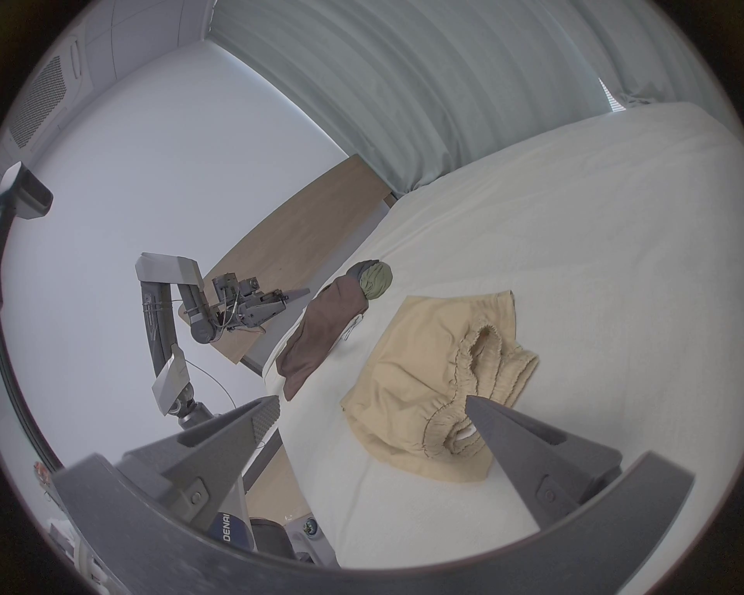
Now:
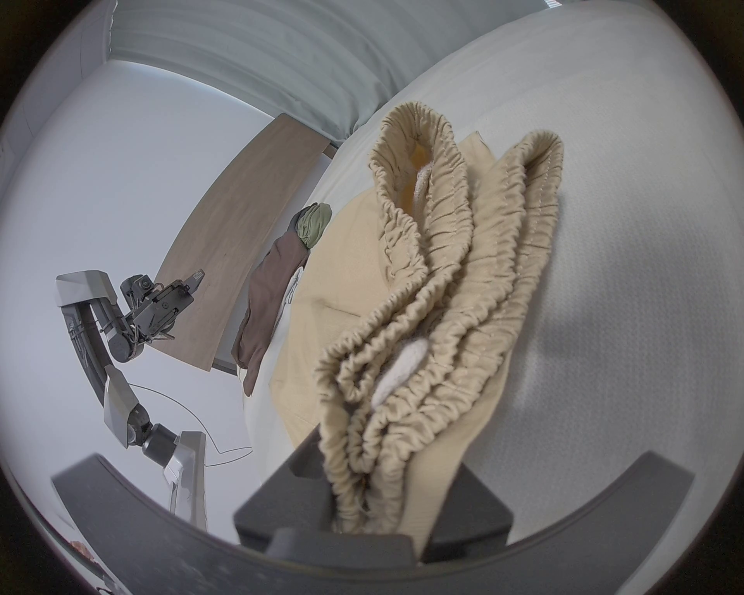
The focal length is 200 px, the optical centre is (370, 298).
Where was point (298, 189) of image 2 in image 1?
[355, 228]
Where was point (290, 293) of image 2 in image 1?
[347, 332]
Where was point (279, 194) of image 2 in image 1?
[338, 229]
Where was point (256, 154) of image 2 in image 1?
[326, 187]
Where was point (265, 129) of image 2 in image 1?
[338, 165]
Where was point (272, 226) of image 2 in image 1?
[326, 255]
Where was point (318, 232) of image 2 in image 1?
[380, 291]
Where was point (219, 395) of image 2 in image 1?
[236, 387]
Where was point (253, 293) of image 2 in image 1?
[311, 319]
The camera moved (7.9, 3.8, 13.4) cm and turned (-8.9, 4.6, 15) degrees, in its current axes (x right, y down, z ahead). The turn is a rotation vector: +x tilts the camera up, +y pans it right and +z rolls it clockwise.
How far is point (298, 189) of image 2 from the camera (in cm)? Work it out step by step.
In image 1: (355, 228)
Lens distortion: too large to triangulate
Depth ≈ 101.6 cm
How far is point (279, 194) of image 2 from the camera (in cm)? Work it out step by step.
In image 1: (338, 229)
Lens distortion: too large to triangulate
Depth ≈ 94.3 cm
